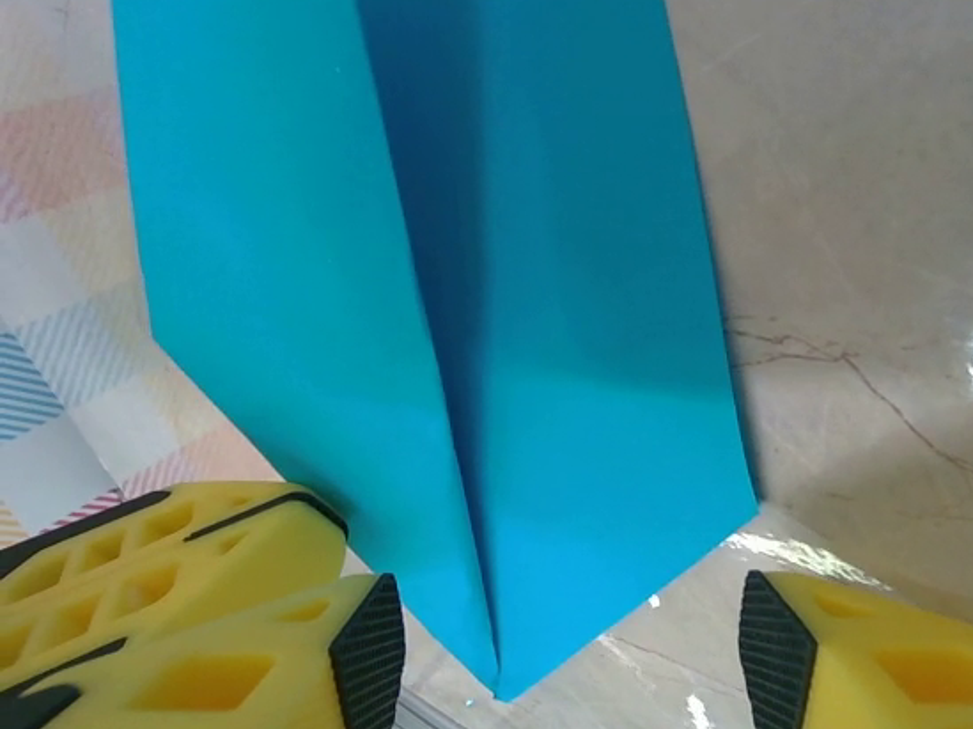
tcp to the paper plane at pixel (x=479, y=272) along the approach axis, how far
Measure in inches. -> 1.0
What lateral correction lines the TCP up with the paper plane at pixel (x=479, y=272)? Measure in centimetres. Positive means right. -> -1.3
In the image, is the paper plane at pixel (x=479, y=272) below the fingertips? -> no
